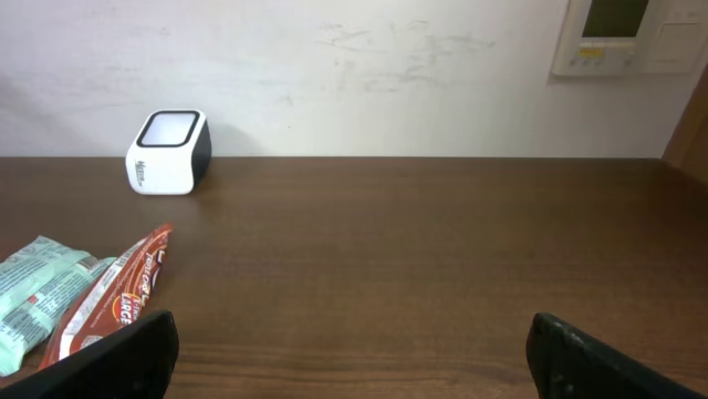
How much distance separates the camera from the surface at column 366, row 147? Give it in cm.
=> 62.8 centimetres
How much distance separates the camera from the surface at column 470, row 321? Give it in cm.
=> 31.1 centimetres
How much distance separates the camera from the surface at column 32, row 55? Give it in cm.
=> 55.0 centimetres
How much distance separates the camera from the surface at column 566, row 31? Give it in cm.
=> 53.0 centimetres
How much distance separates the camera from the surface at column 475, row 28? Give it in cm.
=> 53.5 centimetres
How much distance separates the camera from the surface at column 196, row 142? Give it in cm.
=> 50.8 centimetres
